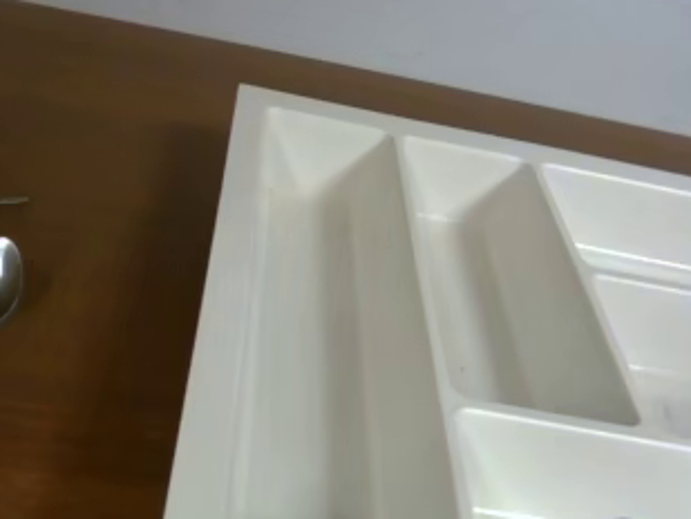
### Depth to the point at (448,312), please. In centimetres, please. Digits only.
38.7

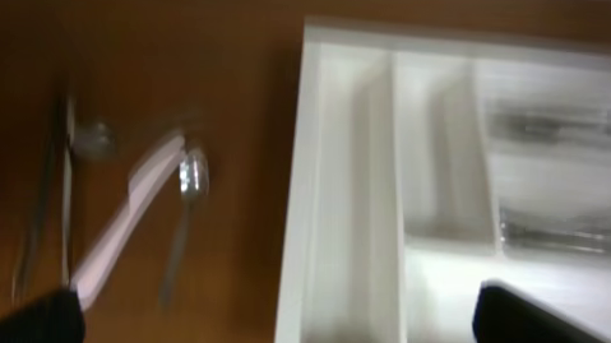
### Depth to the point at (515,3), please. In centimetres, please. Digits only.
56.3

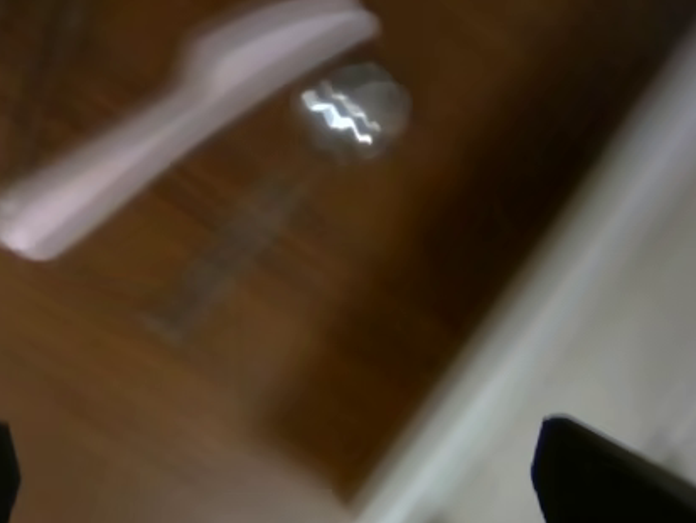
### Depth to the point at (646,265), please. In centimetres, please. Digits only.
29.9

